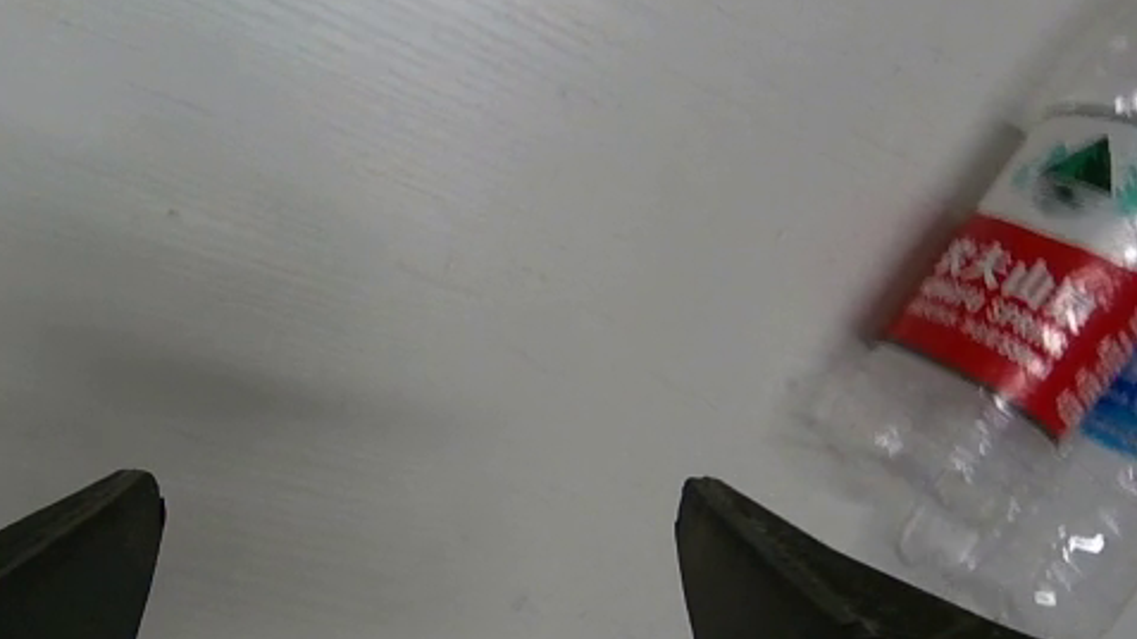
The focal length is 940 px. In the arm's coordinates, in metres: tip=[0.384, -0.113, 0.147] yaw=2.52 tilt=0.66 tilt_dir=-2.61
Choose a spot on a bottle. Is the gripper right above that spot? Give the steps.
Bottle: at (1102, 220)
Where the gripper would land: (292, 321)
Error right in the picture ≈ 0.231 m
Error up in the picture ≈ 0.029 m
Picture right, in the arm's axes = (cos(yaw), sin(yaw)) = (cos(2.52), sin(2.52)) = (-0.813, 0.582)
Picture up, in the arm's axes = (-sin(yaw), cos(yaw)) = (-0.582, -0.813)
Move = error right · picture right + error up · picture up = 0.231 · (-0.813, 0.582) + 0.029 · (-0.582, -0.813) = (-0.205, 0.111) m
New position = tip + move = (0.384, -0.113) + (-0.205, 0.111) = (0.179, -0.002) m
Distance to move = √((-0.205)² + 0.111²) = 0.233 m
Lined up (within 0.02 m)? 0.233 ≥ 0.02, so no
